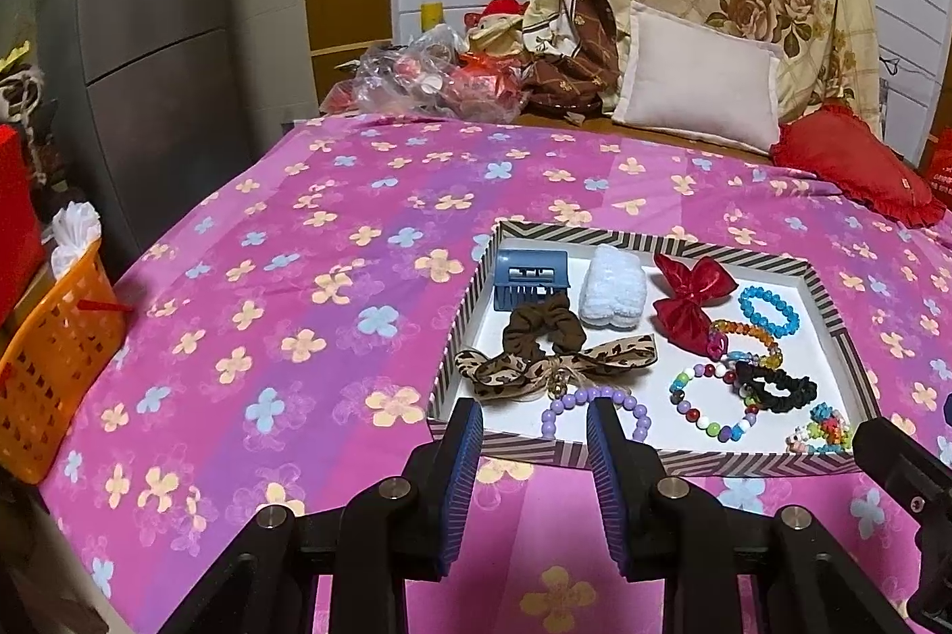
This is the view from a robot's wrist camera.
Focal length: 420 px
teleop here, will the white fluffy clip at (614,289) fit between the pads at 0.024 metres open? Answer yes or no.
No
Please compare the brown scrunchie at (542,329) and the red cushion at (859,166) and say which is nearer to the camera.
brown scrunchie
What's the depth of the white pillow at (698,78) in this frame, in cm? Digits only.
80.9
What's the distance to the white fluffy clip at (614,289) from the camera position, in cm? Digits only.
32.4
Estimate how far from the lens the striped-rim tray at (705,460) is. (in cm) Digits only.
22.2
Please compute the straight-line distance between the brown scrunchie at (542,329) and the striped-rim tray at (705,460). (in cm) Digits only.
16.0
